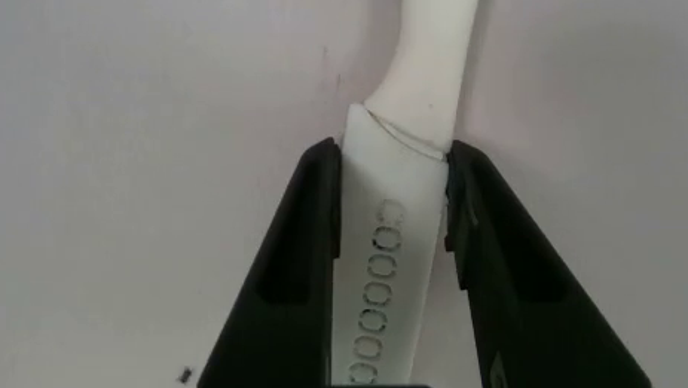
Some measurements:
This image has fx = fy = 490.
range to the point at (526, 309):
7.6 cm
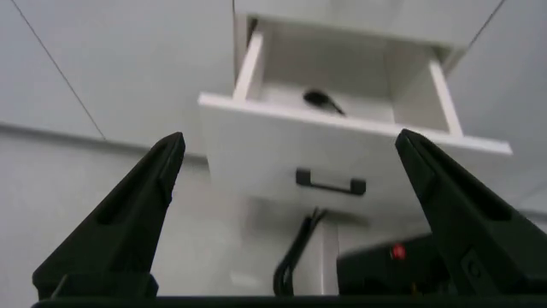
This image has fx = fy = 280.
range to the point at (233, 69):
51.8 cm
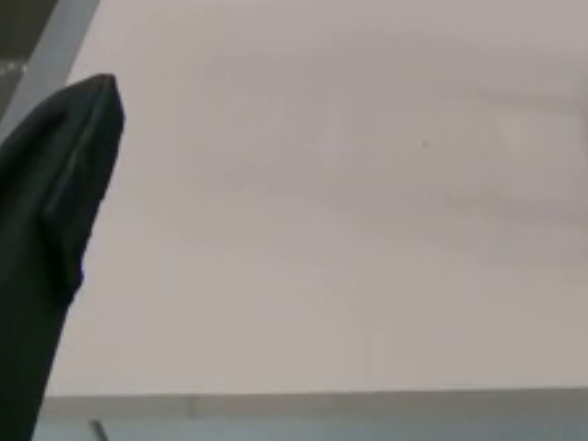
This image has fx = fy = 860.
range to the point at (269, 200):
36.9 cm
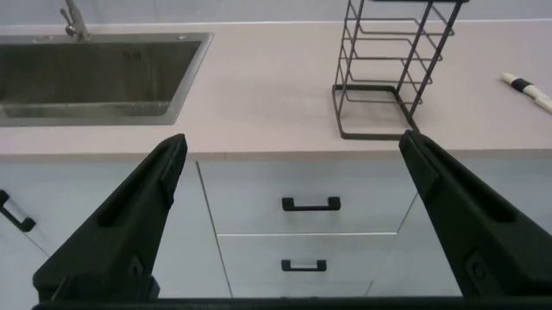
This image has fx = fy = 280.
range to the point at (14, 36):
71.8 cm
